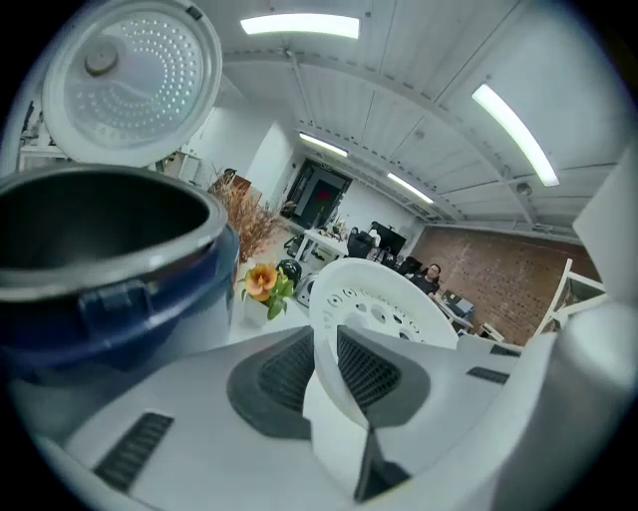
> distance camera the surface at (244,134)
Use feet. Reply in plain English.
It's roughly 8.2 feet from the lens.
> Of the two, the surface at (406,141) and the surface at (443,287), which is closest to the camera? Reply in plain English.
Pretty sure it's the surface at (406,141).
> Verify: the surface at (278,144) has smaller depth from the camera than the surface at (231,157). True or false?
False
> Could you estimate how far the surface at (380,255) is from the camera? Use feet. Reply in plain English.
16.1 feet, roughly.
